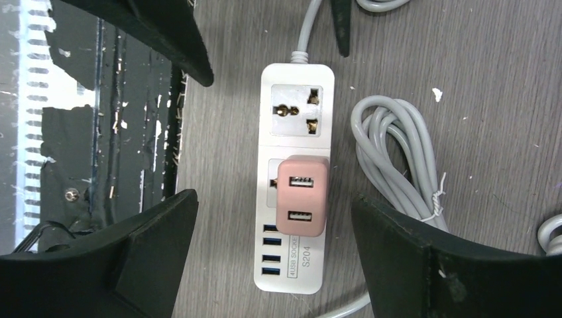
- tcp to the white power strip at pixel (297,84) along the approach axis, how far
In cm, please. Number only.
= 7.8
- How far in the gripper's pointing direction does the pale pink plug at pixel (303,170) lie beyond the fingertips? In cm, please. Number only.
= 0.9
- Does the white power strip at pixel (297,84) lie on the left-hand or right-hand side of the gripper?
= right
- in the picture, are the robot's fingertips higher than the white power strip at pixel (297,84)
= no
